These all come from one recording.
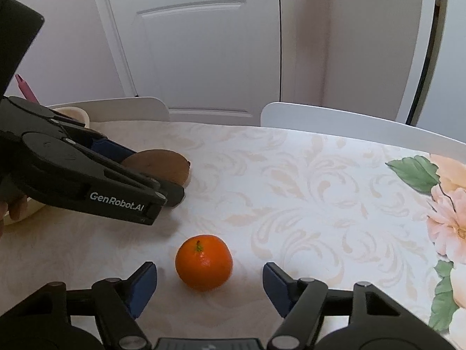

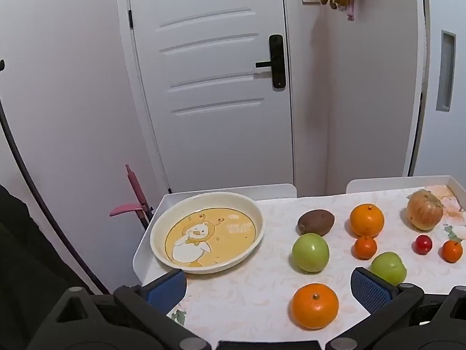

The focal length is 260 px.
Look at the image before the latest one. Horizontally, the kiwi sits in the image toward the left.
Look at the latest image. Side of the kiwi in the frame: right.
